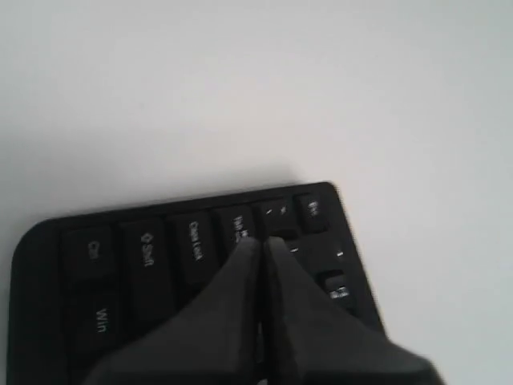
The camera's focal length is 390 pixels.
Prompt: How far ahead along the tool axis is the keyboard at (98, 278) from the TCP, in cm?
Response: 2.1 centimeters.

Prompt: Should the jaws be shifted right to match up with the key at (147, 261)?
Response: No.

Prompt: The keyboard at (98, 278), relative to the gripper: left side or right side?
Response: Left.

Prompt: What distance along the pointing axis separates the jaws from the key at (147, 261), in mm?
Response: 28 millimeters.

